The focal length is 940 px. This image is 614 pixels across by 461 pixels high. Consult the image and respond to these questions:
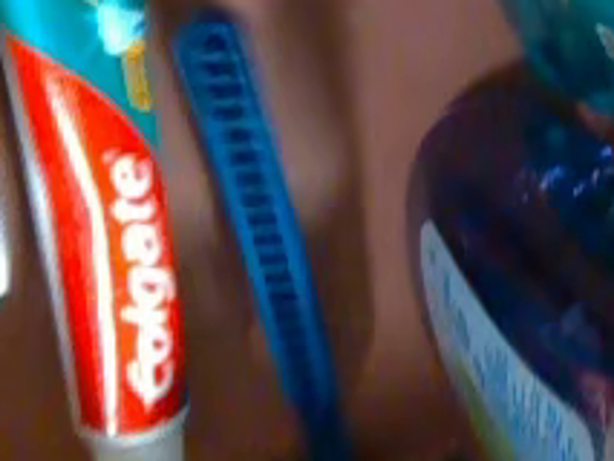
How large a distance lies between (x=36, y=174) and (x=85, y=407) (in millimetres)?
46

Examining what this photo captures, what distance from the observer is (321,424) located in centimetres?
20.9

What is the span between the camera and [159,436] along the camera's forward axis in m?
0.18

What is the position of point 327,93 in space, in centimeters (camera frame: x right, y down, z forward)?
(0.4, -2.7, 18.1)

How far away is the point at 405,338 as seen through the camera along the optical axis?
206mm

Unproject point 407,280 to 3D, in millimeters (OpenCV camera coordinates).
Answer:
(22, 11, 201)

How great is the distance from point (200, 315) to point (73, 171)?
0.162 feet

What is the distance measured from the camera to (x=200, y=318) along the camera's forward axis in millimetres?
196

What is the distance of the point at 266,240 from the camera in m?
0.19

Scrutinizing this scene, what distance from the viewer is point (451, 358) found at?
17.3 cm

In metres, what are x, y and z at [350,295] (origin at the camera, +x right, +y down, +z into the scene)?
(0.009, 0.013, 0.199)

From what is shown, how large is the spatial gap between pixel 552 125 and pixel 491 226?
25mm

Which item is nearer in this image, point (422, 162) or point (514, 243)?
point (514, 243)

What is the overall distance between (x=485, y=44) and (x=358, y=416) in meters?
0.09

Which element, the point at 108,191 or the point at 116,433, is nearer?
the point at 108,191

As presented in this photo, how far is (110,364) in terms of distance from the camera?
17.2 cm

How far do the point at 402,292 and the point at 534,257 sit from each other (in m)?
0.07

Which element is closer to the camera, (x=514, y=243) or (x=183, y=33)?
(x=514, y=243)

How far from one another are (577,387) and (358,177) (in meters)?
0.08

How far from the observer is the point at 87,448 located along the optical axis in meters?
0.20

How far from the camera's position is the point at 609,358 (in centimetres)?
11.1
